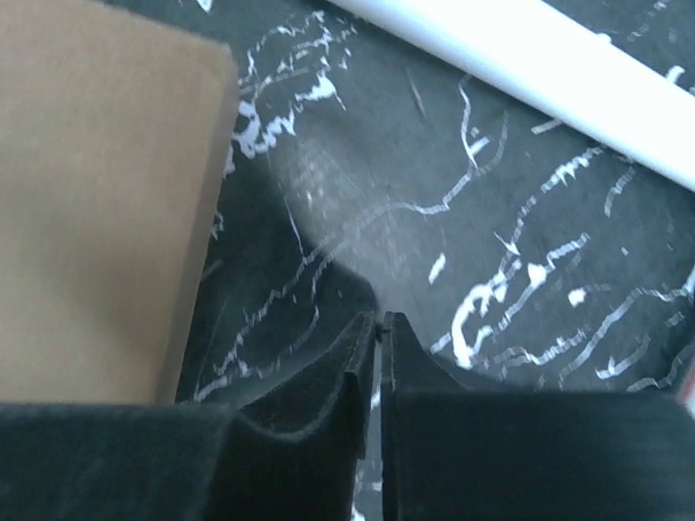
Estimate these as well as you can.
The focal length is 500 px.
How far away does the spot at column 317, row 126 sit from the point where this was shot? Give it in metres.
It's about 0.148 metres away.
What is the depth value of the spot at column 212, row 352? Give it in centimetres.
Its depth is about 15.7 centimetres.
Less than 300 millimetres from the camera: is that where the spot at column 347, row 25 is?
Yes
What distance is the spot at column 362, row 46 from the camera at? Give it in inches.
I'd estimate 5.7 inches.
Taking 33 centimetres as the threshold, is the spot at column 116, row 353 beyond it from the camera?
No
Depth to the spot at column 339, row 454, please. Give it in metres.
That's 0.075 metres.
